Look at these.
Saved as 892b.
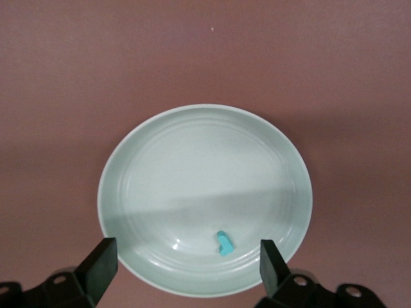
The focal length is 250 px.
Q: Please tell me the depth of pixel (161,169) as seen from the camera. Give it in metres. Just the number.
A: 0.240
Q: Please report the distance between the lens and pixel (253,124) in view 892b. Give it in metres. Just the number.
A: 0.217
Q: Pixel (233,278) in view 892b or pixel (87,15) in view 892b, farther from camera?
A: pixel (233,278) in view 892b
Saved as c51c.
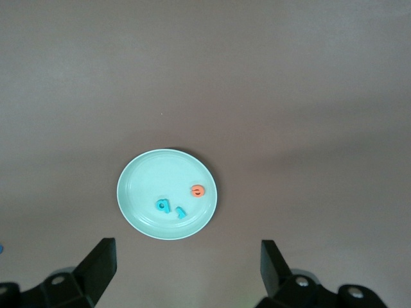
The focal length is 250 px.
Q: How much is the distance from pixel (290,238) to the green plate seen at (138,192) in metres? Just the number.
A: 0.344
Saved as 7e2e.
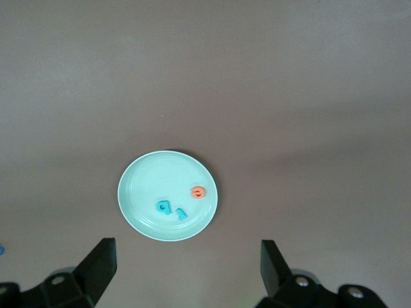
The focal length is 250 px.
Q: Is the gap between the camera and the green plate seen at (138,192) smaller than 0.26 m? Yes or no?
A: No.
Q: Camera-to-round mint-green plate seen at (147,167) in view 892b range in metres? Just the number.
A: 0.238
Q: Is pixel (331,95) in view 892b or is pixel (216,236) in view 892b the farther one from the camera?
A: pixel (216,236) in view 892b
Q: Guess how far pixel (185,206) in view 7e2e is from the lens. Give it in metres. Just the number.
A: 0.520
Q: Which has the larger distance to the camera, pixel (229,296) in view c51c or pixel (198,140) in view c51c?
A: pixel (229,296) in view c51c
